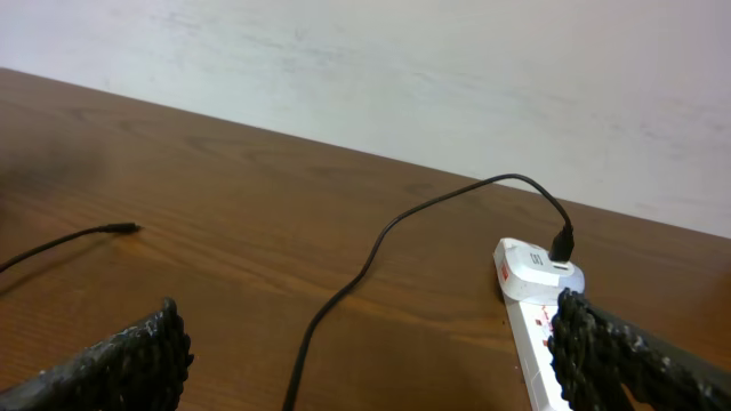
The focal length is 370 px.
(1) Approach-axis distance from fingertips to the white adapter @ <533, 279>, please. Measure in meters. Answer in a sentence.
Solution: Ignoring sideways offset, the white adapter @ <533, 279> is ahead of the fingertips along the gripper's axis by 0.192 m.
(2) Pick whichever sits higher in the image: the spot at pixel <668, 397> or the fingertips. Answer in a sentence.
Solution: In the image, the fingertips appear higher than the spot at pixel <668, 397>.
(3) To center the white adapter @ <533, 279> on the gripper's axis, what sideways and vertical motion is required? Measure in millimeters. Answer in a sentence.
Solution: To line the gripper up with the white adapter @ <533, 279> in its own frame, it should move 147 mm right and 120 mm down.
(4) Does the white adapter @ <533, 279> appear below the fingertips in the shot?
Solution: No.
